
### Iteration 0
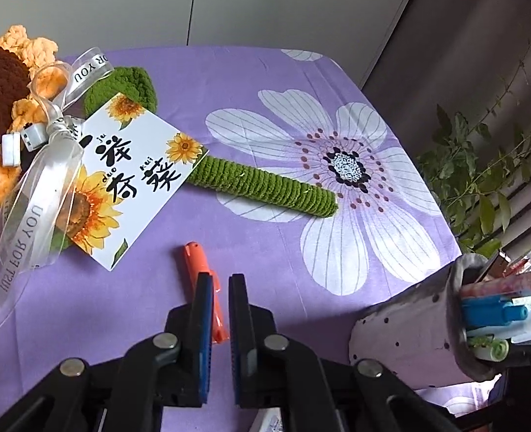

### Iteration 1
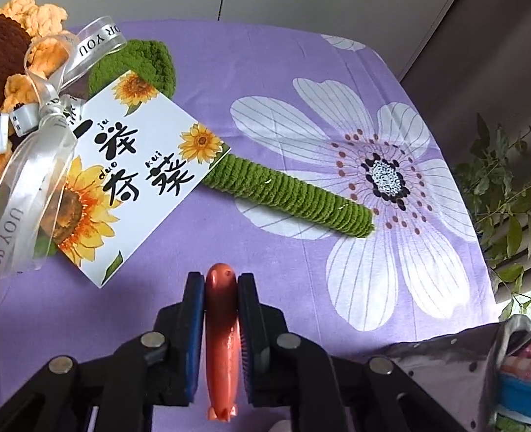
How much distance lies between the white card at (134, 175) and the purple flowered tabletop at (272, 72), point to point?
0.181 m.
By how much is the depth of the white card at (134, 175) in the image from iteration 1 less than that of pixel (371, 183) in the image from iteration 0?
0.138 m.
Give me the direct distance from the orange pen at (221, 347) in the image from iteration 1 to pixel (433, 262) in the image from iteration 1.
0.199 m.
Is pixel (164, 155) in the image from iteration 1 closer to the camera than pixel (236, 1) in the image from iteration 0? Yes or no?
Yes.
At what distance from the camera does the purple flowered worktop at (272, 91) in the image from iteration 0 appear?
0.324 m.
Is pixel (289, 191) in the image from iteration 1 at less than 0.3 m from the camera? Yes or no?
Yes.
